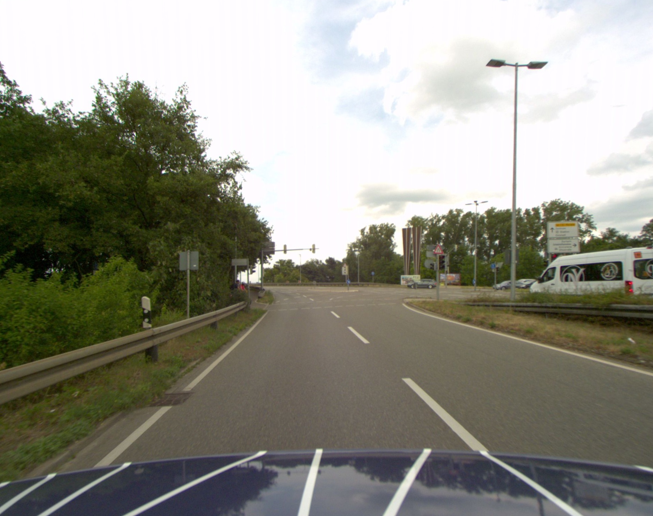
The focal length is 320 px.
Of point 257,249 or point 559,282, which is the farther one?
point 257,249

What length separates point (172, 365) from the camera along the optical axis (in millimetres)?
5916

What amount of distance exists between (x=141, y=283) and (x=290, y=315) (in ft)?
28.2

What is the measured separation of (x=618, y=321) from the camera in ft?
26.2

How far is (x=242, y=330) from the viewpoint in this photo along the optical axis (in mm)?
11105

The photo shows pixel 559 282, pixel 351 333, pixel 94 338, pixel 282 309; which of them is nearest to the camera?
pixel 94 338

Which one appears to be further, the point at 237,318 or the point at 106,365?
the point at 237,318

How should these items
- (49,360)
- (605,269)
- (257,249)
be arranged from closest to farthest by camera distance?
1. (49,360)
2. (605,269)
3. (257,249)

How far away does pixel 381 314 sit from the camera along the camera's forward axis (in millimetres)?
15345

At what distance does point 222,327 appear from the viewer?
454 inches

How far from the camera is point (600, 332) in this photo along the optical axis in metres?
8.46

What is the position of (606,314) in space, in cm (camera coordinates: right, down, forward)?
(716, 146, 827)

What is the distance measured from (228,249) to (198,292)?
48.2ft

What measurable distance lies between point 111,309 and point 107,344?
160 centimetres

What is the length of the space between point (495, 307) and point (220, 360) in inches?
461

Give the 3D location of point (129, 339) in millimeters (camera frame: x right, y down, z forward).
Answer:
(-5132, 2110, 7998)

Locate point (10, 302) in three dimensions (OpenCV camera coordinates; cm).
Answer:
(-541, 75, 529)

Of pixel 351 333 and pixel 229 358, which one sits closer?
pixel 229 358

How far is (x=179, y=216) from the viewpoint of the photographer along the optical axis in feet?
46.4

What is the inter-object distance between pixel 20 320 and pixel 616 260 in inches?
720

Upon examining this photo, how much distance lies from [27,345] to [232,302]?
33.0 ft

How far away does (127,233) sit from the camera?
1373 cm

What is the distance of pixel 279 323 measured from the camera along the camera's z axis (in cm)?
1347
